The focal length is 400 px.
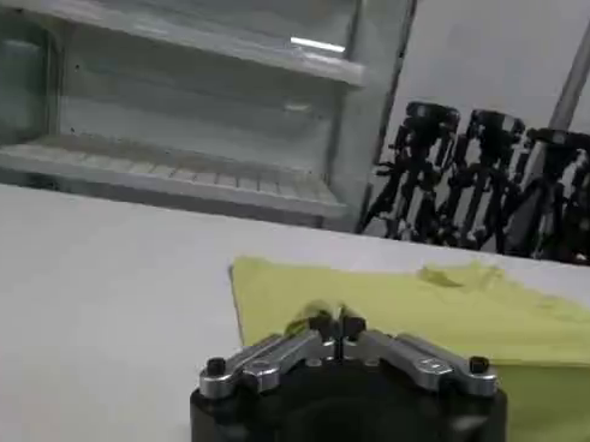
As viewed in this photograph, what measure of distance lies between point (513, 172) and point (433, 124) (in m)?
0.604

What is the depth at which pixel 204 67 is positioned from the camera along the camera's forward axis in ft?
4.269

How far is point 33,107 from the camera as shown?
1.192 metres

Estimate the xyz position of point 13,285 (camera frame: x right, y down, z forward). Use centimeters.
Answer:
(-23.9, 5.5, 34.5)

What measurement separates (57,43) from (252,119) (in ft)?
2.019

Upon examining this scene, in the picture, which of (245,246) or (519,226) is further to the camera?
(519,226)

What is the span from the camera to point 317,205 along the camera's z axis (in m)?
1.072

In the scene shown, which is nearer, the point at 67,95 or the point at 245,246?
the point at 245,246

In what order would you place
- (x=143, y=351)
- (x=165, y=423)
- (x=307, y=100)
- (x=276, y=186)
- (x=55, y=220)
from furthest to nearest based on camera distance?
1. (x=307, y=100)
2. (x=276, y=186)
3. (x=55, y=220)
4. (x=143, y=351)
5. (x=165, y=423)

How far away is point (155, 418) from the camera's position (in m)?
0.240

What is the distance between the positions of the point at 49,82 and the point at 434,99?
54.68 inches

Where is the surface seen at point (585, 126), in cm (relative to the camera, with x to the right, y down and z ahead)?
(135.6, -44.0, 178.3)

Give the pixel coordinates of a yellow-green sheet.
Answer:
(466, 318)

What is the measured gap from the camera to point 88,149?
114.0 cm

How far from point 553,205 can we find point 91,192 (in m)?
1.609

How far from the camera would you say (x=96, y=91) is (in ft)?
4.189

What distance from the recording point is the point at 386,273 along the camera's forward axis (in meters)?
0.536

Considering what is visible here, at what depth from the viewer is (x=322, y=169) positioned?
4.577 ft
